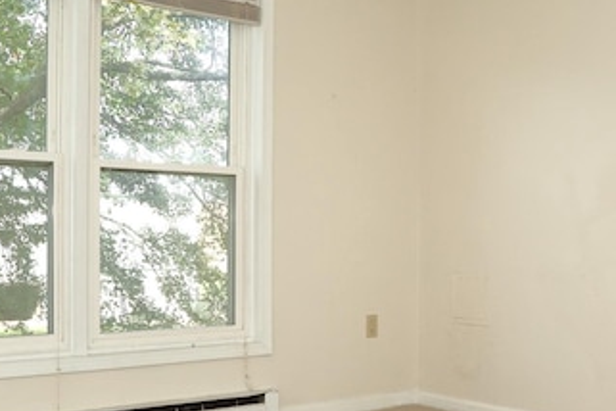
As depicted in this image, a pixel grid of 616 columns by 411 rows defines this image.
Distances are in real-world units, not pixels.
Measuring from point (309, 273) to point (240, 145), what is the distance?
743 millimetres

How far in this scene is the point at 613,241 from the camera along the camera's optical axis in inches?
150

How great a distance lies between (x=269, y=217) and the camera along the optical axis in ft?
14.1

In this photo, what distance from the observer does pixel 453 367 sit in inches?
181

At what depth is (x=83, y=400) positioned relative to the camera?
375 centimetres

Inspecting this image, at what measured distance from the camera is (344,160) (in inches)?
182

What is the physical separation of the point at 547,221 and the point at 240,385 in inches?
66.7

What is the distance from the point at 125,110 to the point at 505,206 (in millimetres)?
1917

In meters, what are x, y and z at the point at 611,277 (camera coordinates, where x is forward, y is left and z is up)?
(3.81, -1.38, -0.33)

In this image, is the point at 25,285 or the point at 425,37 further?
the point at 425,37

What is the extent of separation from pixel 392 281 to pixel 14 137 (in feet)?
6.95

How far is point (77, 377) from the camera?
12.3 feet

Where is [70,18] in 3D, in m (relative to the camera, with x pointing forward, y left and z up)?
(3.84, 1.02, 0.80)

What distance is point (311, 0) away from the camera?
4.53 metres

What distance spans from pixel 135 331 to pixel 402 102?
6.48ft

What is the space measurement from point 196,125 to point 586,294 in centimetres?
201

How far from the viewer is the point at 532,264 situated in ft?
13.8

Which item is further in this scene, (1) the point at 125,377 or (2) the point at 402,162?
(2) the point at 402,162

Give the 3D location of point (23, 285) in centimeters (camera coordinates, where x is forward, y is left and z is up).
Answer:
(370, 119, -34)

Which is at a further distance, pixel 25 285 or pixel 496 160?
pixel 496 160

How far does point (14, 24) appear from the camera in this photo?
3736mm
